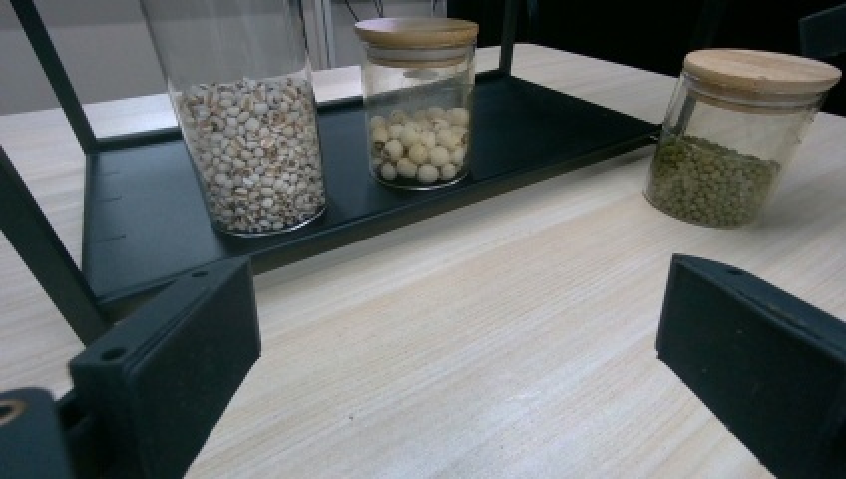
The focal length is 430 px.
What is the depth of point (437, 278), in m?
0.228
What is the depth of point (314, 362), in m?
0.180
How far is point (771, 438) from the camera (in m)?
0.067
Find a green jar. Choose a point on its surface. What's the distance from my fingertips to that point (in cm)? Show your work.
Where the fingertips would meet: pixel (460, 268), depth ≈ 11.4 cm
Green jar: pixel (739, 140), depth ≈ 24.4 cm
Forward = object depth - fingertip depth = 24.4 - 11.4 = 13.0 cm
Right of the fingertips ≈ 17.0 cm
Down from the fingertips ≈ -6.4 cm
Straight-line distance = sqrt(forward^2 + right^2 + down^2) = sqrt(13.0^2 + 17.0^2 + (-6.4)^2) = 22.3 cm
